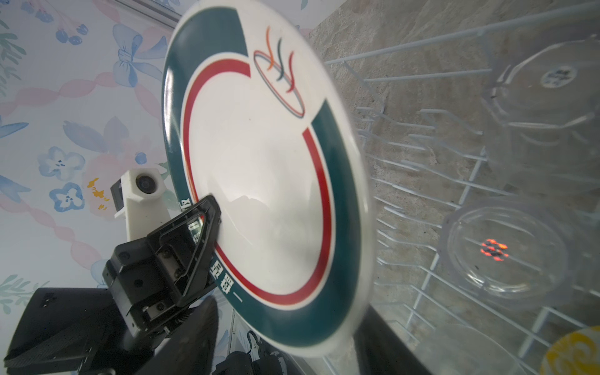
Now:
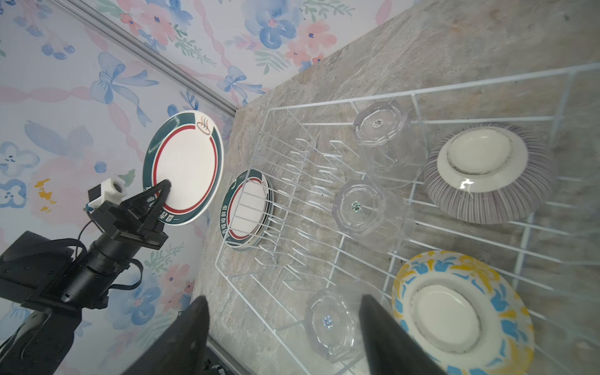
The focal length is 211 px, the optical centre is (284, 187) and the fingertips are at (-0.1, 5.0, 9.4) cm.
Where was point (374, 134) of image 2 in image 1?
[551, 107]
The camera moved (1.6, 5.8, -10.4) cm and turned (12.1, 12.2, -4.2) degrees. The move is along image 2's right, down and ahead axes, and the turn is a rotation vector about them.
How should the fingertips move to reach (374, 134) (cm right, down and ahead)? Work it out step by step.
In image 1: (551, 107)
Lens distortion: small
Corrected for the turn = (551, 107) rotated by (-12.1, -12.2, 4.2) degrees = (453, 179)
Shift in x = 453 - 374 = 79 px
Pixels from centre = 453 - 284 = 169 px
Depth = (focal length · move right - pixels from centre · move ahead) / shift = (211 · 1.6 - 169 · (-10.4)) / 79 = (337.6 - (-1757.6)) / 79 = 2095.2 / 79 = 26.5 cm
Right of the camera ≈ 11.5 cm
Down from the camera ≈ -6.3 cm
From the fingertips = (right, down, depth) - fingertips = (11.5, -6.3, 26.5) - (-0.1, 5.0, 9.4) = (11.6, -11.3, 17.1) cm
Is that point where the fingertips would close? no
